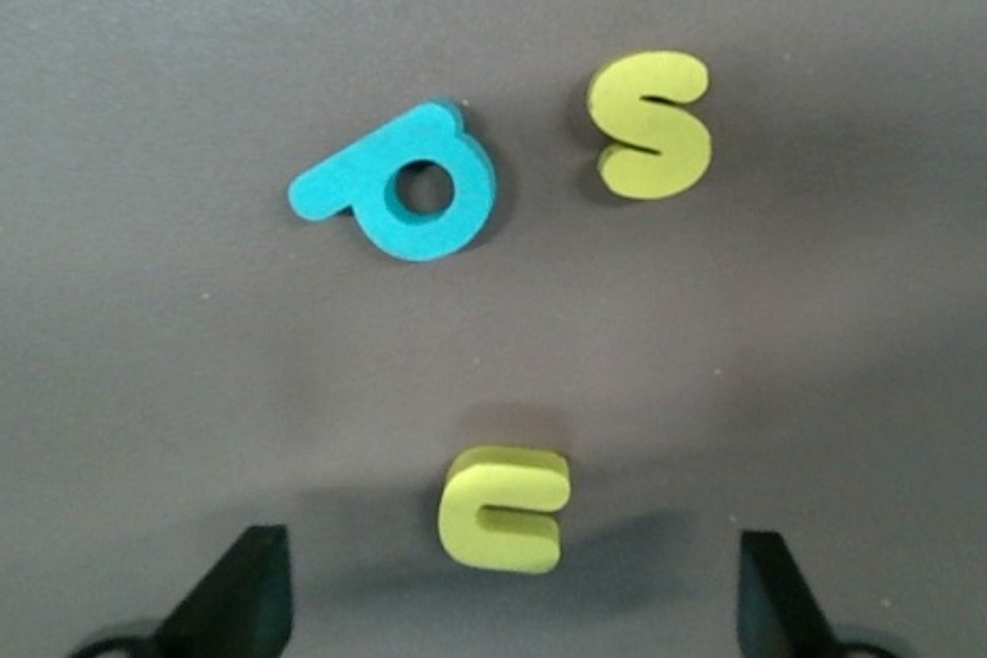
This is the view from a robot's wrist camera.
The yellow letter @ (659, 158), left of the hand or right of it?
Options: left | right
right
